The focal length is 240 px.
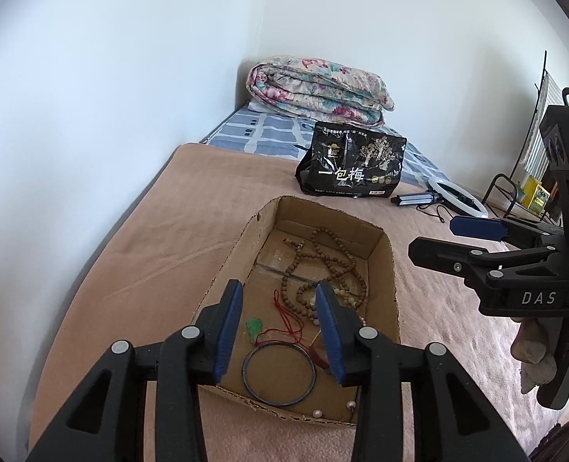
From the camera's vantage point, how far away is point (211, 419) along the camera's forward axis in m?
0.157

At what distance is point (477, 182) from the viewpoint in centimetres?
171.0

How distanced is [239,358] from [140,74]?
16.80 inches

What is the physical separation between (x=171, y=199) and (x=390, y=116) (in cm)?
164.3

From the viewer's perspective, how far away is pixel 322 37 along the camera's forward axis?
1.140 meters

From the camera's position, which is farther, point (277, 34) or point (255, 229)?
point (277, 34)

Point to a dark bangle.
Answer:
[279, 374]

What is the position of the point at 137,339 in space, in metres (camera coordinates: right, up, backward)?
(-0.151, -0.113, -0.195)

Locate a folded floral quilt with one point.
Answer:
[316, 86]

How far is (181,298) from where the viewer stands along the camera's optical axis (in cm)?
24.6

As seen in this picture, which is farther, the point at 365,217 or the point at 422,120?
the point at 422,120

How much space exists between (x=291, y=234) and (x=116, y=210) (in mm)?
285

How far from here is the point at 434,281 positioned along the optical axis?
341 mm

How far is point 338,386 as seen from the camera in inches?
7.73

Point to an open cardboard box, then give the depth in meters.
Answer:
(234, 257), 0.241 meters

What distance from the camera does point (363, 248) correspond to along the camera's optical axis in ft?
1.116

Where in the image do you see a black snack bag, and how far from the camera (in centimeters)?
[351, 164], 46.3 centimeters

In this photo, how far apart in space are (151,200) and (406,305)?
433 millimetres

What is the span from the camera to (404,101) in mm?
1381

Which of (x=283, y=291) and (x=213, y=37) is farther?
(x=213, y=37)

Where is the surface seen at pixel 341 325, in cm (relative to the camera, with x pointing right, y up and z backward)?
(2.2, -3.6, -8.4)
